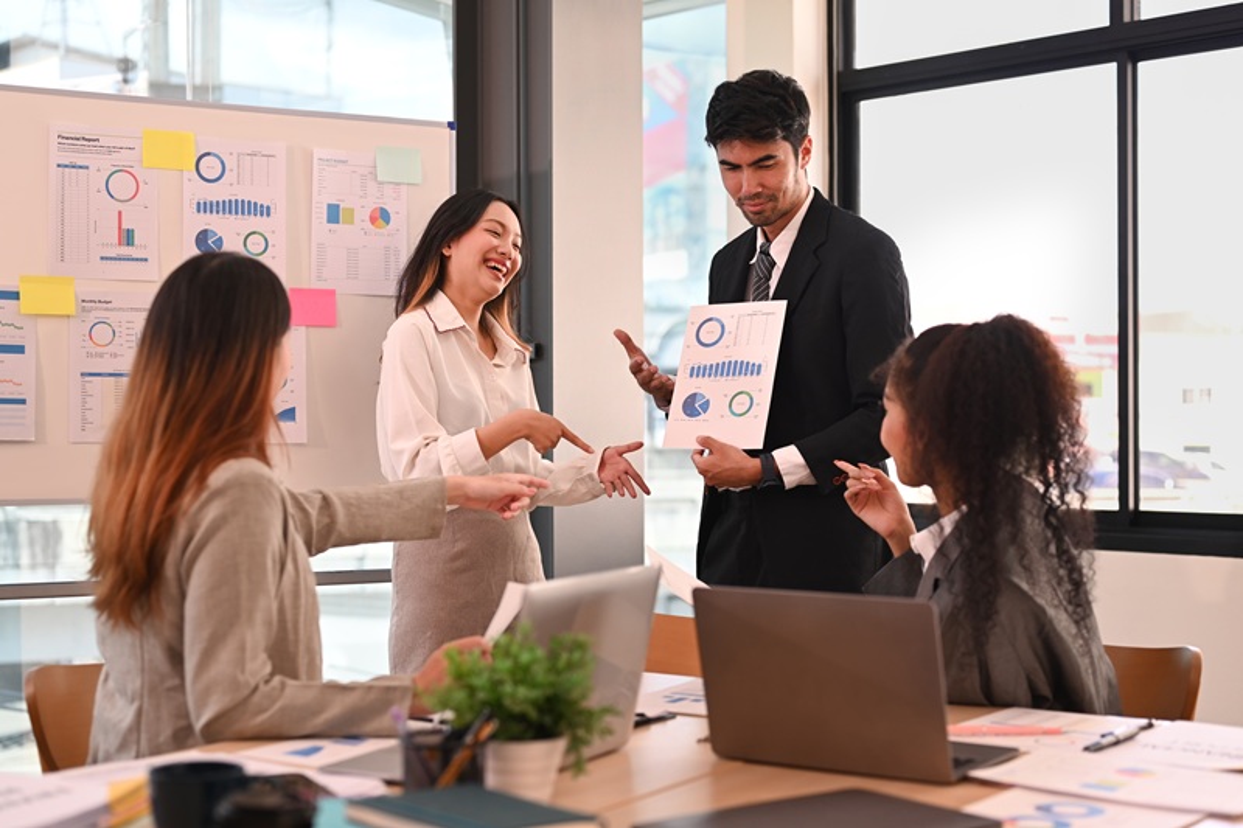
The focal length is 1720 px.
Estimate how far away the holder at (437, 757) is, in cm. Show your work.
Endpoints: (401, 758), (483, 758)
Real span ≈ 8.6 cm
Apparent span = 483 - 401 = 82 px
Depth = focal length × real span / apparent span = 1720 × 8.6 / 82 = 180.4 cm
